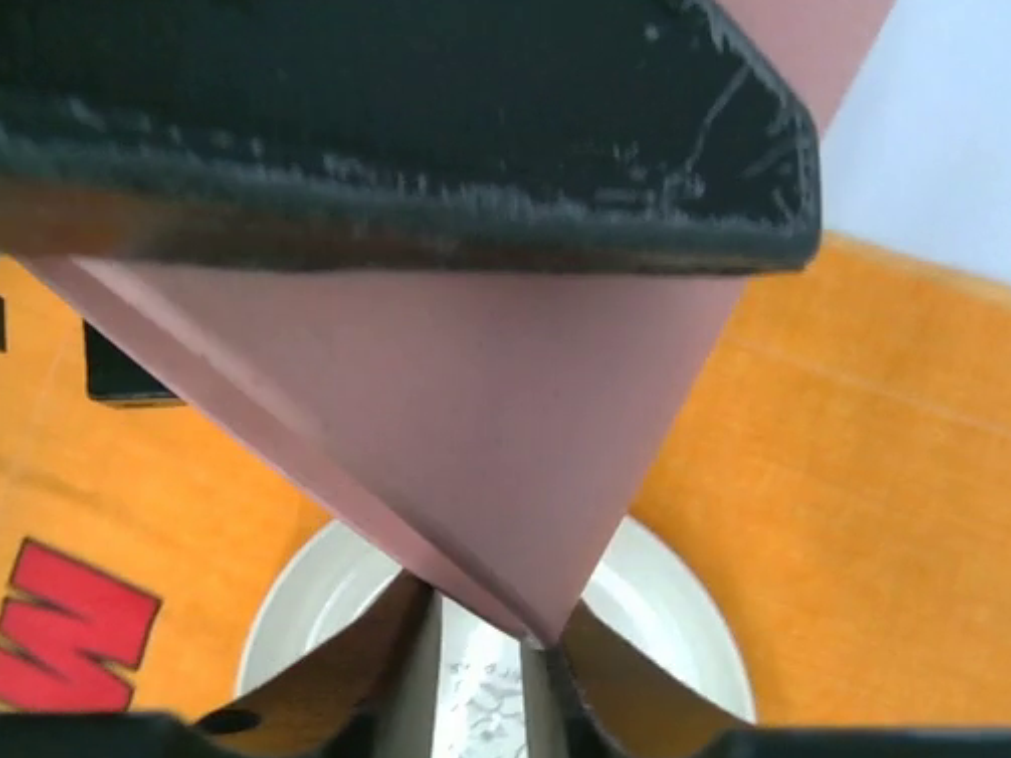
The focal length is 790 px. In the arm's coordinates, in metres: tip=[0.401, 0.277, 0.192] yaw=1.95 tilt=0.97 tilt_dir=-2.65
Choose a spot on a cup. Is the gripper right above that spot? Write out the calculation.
Cup: at (499, 435)
Where the gripper would land: (552, 549)
Error right in the image ≈ 0.015 m, ignoring height (the point only appears left of the landing spot because of the viewpoint)
Error up in the image ≈ 0.017 m
Image right, in the arm's axes = (cos(yaw), sin(yaw)) = (cos(1.95), sin(1.95)) = (-0.370, 0.929)
Image up, in the arm's axes = (-sin(yaw), cos(yaw)) = (-0.929, -0.370)
Move = error right × image right + error up × image up = 0.015 × (-0.370, 0.929) + 0.017 × (-0.929, -0.370) = (-0.021, 0.008) m
Goal = tip + move = (0.401, 0.277) + (-0.021, 0.008) = (0.380, 0.285) m
Length of the move = √((-0.021)² + 0.008²) = 0.022 m
Lined up (within 0.02 m)? 0.022 ≥ 0.02, so no
